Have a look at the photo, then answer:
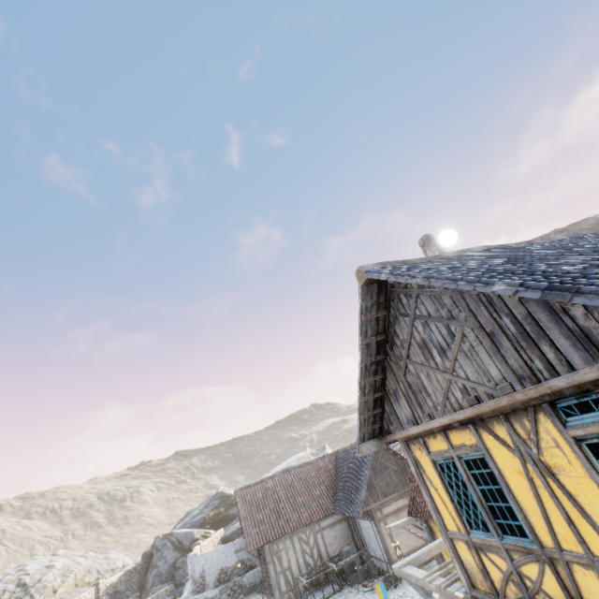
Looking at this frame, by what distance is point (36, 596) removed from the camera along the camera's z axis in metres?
26.3

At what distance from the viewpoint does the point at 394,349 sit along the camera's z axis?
634 centimetres

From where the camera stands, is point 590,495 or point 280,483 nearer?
point 590,495

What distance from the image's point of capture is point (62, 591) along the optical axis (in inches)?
1092

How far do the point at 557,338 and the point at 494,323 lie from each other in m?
0.74

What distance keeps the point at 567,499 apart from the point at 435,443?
2.31 metres

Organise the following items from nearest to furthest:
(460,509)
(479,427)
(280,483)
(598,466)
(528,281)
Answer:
(528,281)
(598,466)
(479,427)
(460,509)
(280,483)

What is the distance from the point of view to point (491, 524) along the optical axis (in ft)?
16.5

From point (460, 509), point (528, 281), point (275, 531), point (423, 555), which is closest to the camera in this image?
point (528, 281)

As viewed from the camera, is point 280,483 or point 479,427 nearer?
point 479,427

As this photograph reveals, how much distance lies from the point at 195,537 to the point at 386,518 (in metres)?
23.6

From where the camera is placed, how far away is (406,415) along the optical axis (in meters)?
6.34

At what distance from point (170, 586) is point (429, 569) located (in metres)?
13.2

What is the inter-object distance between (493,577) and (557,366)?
4.47 meters

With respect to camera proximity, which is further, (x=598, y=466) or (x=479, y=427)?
(x=479, y=427)

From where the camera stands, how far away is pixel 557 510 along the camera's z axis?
13.2 feet

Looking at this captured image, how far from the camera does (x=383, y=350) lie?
6609mm

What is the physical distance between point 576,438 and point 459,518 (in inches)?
128

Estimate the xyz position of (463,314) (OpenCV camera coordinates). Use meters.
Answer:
(2.49, 0.23, 4.55)

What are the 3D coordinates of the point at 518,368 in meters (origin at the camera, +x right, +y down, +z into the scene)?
(2.87, 0.90, 3.94)

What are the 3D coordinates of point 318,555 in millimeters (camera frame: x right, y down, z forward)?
(1113, 14850, 17375)

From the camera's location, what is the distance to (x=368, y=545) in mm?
16656

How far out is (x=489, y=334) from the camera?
423 centimetres
